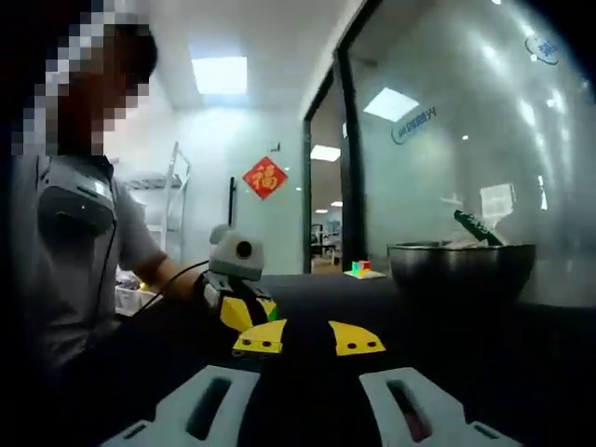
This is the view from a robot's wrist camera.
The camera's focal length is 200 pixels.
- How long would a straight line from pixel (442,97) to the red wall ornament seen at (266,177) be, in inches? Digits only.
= 64.6
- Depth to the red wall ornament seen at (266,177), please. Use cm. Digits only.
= 181.7
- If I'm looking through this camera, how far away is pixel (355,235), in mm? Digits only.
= 903
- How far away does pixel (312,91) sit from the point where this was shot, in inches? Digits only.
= 60.7
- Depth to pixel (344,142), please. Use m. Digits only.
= 0.970
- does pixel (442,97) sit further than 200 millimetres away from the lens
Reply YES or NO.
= YES
